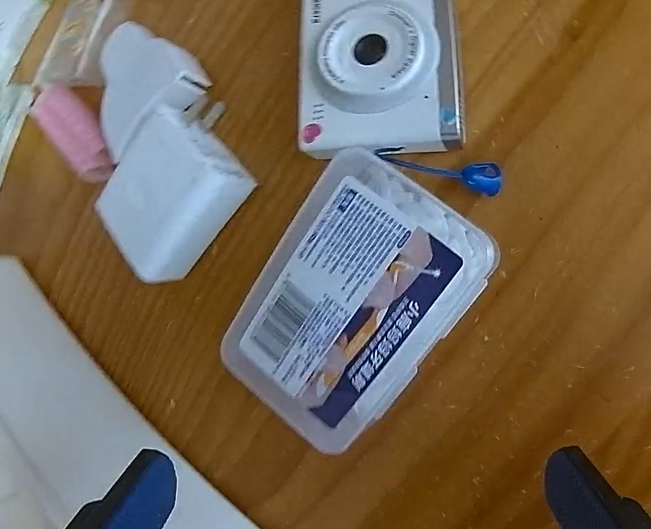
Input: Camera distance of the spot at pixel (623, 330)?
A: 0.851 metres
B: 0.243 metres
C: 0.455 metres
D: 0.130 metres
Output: D
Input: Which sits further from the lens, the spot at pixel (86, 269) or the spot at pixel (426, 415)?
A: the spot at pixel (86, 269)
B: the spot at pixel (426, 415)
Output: A
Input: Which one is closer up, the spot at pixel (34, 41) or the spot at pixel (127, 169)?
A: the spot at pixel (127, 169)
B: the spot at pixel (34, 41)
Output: A
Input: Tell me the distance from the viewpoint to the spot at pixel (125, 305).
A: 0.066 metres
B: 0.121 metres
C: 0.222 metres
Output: C
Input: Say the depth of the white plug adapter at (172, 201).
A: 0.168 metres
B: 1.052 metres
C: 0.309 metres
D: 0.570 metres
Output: A
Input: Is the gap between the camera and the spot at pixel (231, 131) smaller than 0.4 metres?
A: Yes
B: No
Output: A
